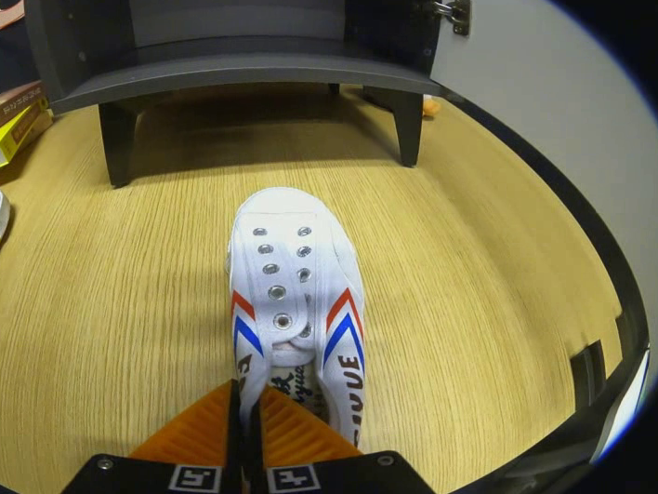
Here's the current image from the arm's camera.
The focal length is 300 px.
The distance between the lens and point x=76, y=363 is 13.8 cm.
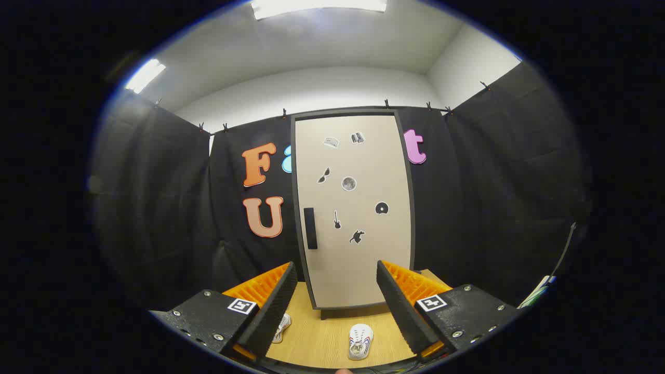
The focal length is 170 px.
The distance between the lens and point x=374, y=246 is 48.8 cm.
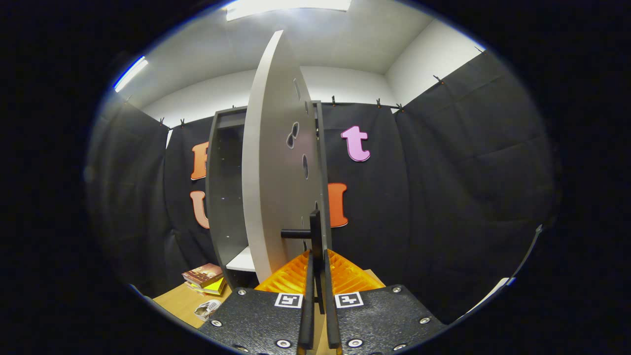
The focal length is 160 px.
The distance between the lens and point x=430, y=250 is 72.9 cm.
